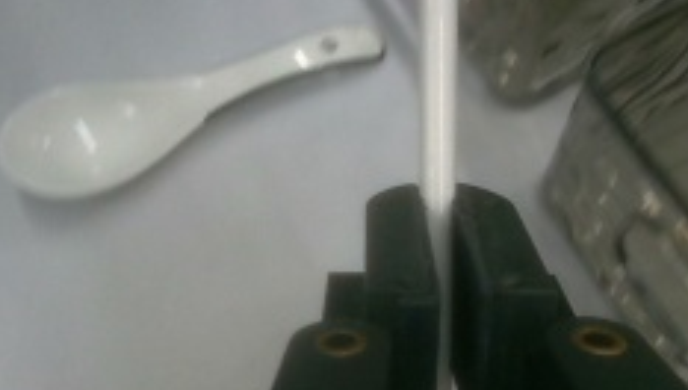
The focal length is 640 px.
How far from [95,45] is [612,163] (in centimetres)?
19.6

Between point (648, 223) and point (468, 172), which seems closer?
point (648, 223)

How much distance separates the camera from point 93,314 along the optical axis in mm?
216

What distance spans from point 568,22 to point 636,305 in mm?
82

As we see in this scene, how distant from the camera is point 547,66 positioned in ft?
0.65

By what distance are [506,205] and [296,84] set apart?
155 mm

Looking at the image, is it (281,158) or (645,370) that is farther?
(281,158)

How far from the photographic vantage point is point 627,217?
154mm

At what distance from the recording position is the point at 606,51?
0.14m

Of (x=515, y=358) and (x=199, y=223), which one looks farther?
(x=199, y=223)

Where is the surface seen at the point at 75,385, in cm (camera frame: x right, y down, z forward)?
(-8.5, 6.1, 20.9)

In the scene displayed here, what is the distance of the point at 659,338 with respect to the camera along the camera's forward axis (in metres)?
0.17

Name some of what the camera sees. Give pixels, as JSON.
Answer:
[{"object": "chopstick", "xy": [438, 16]}]

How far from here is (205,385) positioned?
8.02 inches

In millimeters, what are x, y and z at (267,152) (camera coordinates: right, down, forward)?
(-27, -15, 228)

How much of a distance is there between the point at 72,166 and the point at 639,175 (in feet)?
0.58

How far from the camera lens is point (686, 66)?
0.596 feet

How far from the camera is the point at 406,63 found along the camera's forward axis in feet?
0.77
